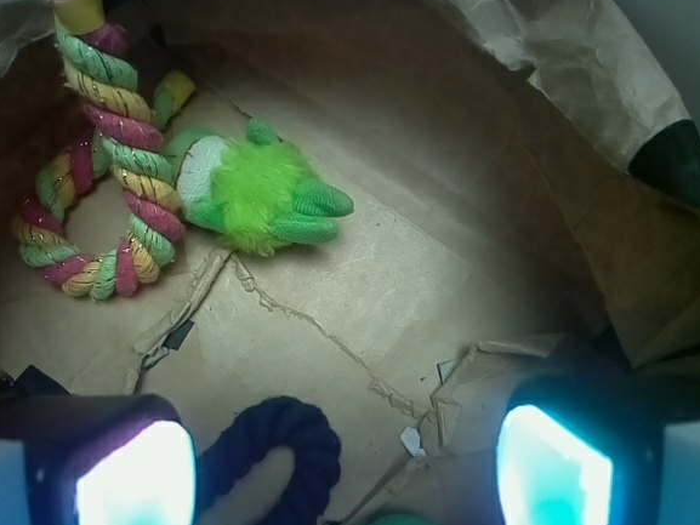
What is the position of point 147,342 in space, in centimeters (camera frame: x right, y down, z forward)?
(-8.1, 3.2, 15.3)

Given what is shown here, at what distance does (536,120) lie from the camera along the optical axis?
12.8 centimetres

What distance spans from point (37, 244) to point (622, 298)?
0.681ft

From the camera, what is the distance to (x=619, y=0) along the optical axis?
0.096m

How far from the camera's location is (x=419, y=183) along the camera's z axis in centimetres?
17.8

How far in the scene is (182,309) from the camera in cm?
15.7

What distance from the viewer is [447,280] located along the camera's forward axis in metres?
0.175

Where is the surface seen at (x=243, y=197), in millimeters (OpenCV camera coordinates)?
(-38, -23, 140)

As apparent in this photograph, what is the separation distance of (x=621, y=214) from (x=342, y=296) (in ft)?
0.340

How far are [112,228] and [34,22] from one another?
0.088 metres

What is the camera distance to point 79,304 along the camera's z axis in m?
0.156

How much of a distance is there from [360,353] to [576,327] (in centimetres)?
9.2

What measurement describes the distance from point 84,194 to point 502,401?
20.1 centimetres

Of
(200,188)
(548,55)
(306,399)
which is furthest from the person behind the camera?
(306,399)

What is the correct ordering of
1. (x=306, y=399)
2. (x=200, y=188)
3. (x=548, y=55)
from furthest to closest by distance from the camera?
1. (x=306, y=399)
2. (x=200, y=188)
3. (x=548, y=55)

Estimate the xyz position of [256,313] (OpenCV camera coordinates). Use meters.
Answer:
(-0.039, 0.021, 0.167)

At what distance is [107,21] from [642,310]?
0.164 metres

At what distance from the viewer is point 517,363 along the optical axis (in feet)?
0.543

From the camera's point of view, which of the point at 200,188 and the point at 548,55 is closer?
the point at 548,55

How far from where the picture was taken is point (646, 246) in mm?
103

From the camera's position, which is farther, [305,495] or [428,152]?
[428,152]

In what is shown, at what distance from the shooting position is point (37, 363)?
150 mm
